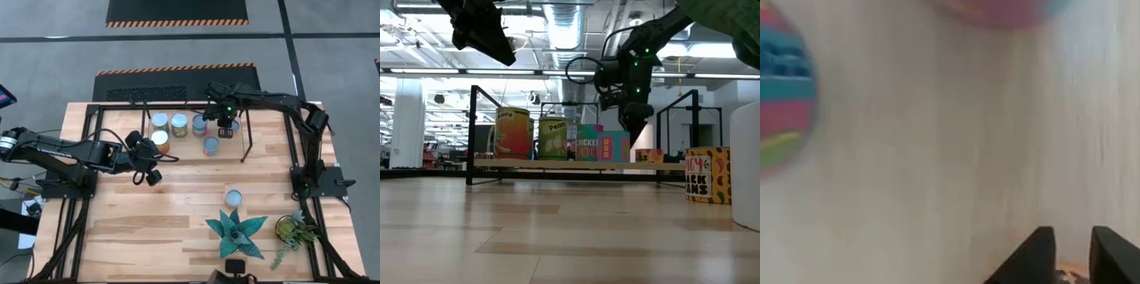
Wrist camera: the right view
how far away is the point at (1009, 167) from the camera in this shot
Measure in inches. Number only.
Answer:
5.7
how far away is the point at (924, 275) from the camera in this shot
Measure in inches. Number only.
Answer:
5.9
how far away is the point at (813, 277) from the camera in this shot
Measure in inches. Number only.
Answer:
6.1
how far away is the point at (1032, 85) from the camera in this shot
Measure in inches. Number only.
Answer:
5.6
how far away is the point at (862, 130) from the camera in this shot
Measure in inches. Number only.
Answer:
5.8
